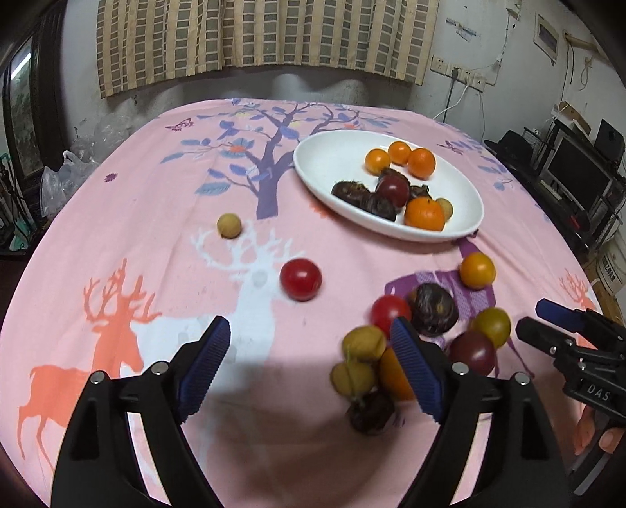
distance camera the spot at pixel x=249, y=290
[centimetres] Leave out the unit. 18.5
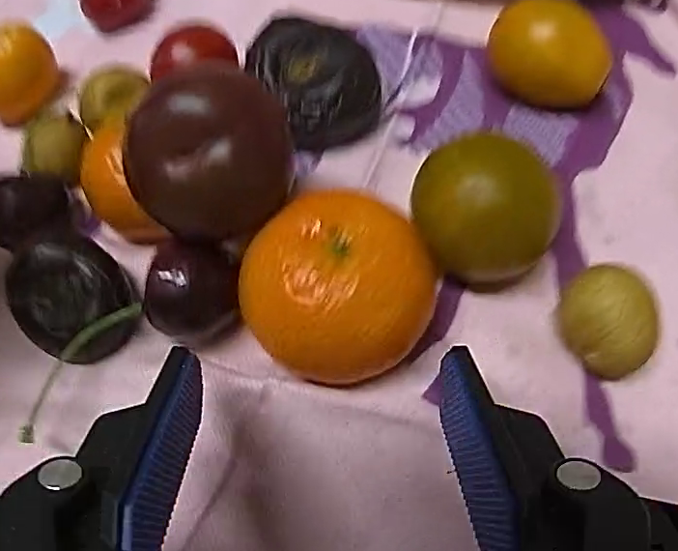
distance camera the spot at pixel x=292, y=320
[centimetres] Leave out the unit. 12.7
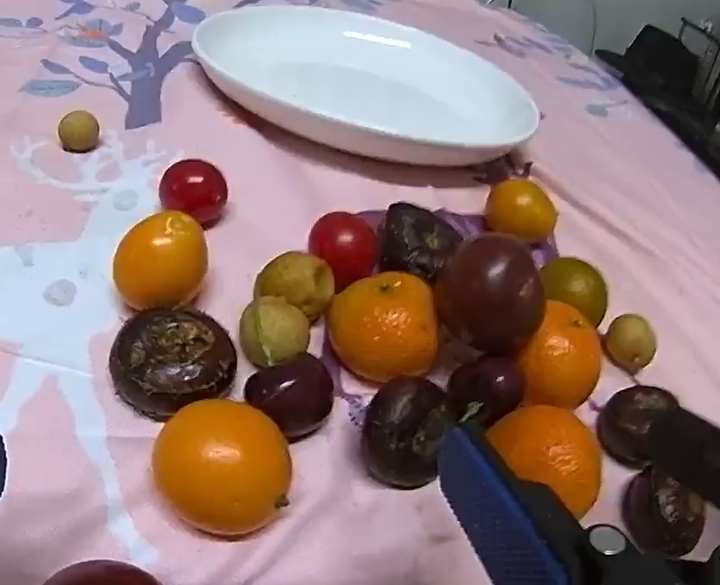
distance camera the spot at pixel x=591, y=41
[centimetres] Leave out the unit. 123.8
